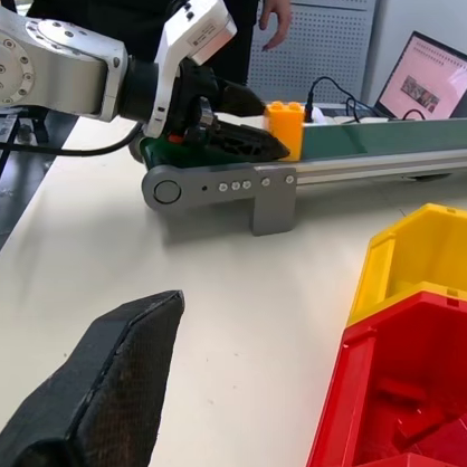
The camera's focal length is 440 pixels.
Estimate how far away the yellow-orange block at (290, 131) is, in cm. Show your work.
True span ≈ 3.3 cm
Edges: (268, 131), (303, 131)
Apparent span = 303 - 268 = 35 px
Depth = focal length · true span / apparent span = 440 · 3.3 / 35 = 41.5 cm
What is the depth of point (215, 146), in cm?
38.6
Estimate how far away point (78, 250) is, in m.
0.392
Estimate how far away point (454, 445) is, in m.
0.225
